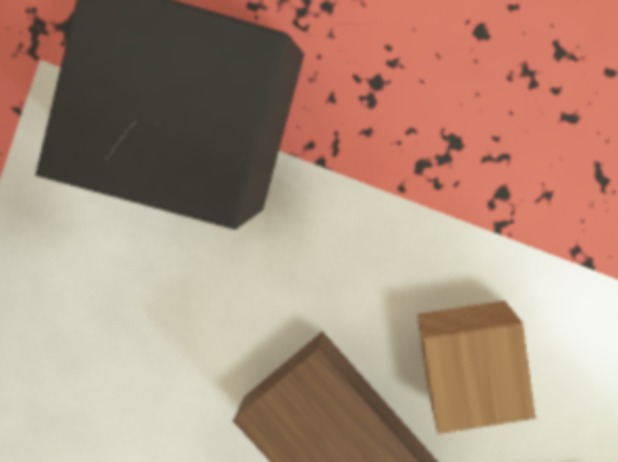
pixel column 612, row 347 range from camera: 25.8 cm
the cube at column 475, row 367 range from camera: 23.0 cm
the block at column 343, row 450 range from camera: 24.7 cm
pixel column 183, row 390 range from camera: 27.3 cm
pixel column 299, row 23 range from camera: 25.2 cm
